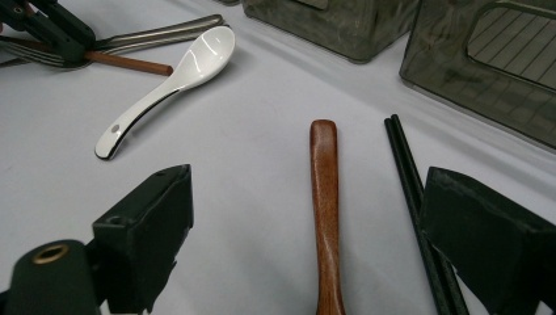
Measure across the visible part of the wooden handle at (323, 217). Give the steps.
Actual size ≈ 1.0 cm
Edge pixels: (315, 218), (338, 217)
Size in pixels = √((338 − 315)² + (218 − 217)²) = 23 px
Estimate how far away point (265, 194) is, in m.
0.151
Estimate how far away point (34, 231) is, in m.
0.154
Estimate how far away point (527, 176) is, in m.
0.141
